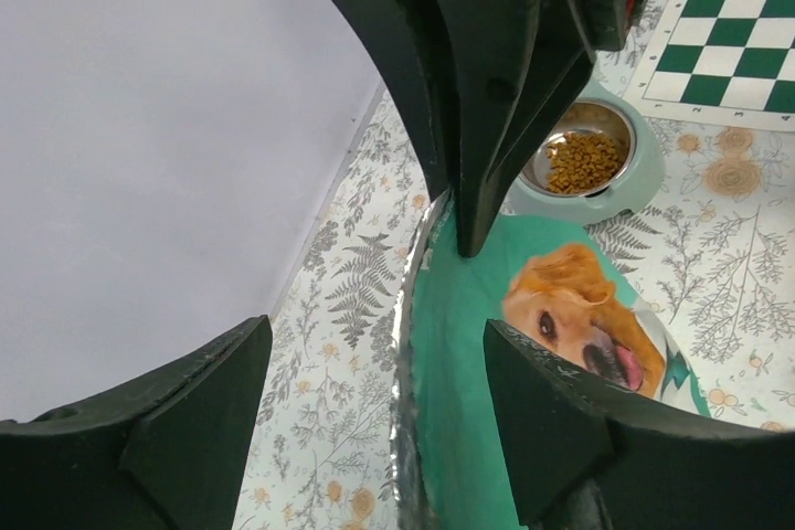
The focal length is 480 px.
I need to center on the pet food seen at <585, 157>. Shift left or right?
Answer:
From what I can see, right.
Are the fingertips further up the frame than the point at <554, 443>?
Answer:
Yes.
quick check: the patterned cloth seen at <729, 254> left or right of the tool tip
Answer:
right
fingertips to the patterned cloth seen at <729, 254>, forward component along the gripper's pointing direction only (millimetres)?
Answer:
Roughly 209 millimetres.
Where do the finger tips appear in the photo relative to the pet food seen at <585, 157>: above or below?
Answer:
In the photo, the finger tips are below the pet food seen at <585, 157>.
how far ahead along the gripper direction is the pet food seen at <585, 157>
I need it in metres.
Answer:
0.339 metres.
